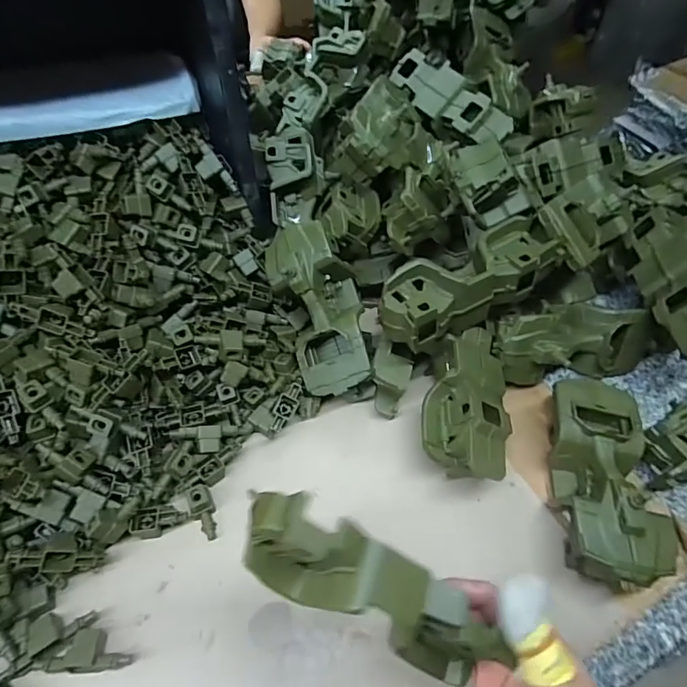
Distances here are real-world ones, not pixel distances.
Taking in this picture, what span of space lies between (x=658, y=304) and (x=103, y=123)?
581mm

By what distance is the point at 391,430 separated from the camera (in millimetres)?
460

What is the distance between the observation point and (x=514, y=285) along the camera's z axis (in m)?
0.43

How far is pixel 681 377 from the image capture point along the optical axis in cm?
51.8

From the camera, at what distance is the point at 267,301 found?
48.9 cm

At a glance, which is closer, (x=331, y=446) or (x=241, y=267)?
(x=331, y=446)

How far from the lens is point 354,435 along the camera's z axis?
0.46 m

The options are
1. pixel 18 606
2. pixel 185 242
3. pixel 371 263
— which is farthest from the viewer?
pixel 371 263

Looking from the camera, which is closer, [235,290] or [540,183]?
[235,290]

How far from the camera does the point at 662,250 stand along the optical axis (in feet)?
1.58

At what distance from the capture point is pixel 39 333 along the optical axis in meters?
0.41

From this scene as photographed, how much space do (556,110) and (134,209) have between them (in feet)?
1.79

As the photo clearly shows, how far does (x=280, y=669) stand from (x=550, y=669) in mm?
195

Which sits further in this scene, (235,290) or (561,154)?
(561,154)

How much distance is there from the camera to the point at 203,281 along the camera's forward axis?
0.47m

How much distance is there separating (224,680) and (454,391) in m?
0.30

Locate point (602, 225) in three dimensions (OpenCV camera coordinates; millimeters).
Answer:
(303, -138, 536)

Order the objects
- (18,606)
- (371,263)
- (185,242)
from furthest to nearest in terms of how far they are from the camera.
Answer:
1. (371,263)
2. (185,242)
3. (18,606)

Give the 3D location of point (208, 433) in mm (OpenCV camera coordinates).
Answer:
(-127, 84, 419)

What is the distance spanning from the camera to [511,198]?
447mm

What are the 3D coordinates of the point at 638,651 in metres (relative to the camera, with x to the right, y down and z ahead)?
(0.230, 0.240, 0.349)

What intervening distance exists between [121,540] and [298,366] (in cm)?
22.3

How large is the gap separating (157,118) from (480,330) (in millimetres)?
395
